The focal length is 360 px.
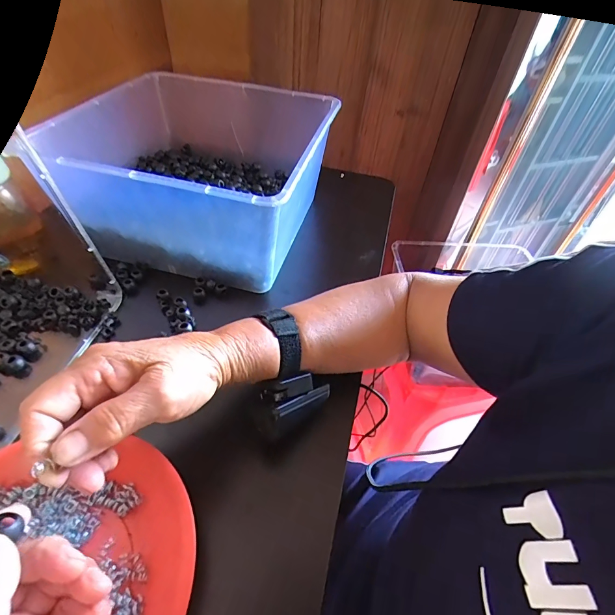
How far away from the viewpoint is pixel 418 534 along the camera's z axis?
0.838 ft

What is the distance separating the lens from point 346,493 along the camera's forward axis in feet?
1.666

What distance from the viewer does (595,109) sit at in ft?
2.256

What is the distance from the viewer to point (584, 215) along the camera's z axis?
919 mm

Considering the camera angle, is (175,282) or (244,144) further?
(244,144)

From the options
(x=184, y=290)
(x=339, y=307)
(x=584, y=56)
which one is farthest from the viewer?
(x=584, y=56)

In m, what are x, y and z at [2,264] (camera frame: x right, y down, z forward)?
(-0.348, -0.049, 0.415)

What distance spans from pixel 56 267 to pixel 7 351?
0.566 feet

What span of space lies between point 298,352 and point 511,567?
7.31 inches

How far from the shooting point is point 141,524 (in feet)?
0.882

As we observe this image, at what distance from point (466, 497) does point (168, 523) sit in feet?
0.671

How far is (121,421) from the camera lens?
20.0 centimetres

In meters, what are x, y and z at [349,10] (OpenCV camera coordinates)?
(0.064, -0.452, 0.551)

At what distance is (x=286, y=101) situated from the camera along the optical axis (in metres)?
0.539

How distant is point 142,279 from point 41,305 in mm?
105

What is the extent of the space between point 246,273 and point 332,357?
167 millimetres

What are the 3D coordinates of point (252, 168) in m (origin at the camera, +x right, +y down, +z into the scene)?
(-0.089, -0.225, 0.585)

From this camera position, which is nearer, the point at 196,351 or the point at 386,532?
the point at 196,351

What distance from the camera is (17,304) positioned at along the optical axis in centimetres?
38.3

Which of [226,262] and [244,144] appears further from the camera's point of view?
[244,144]

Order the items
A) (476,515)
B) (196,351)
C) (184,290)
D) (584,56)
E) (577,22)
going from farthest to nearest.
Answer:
1. (584,56)
2. (577,22)
3. (184,290)
4. (196,351)
5. (476,515)

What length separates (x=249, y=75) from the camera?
0.678 metres

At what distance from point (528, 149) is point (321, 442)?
0.701 m
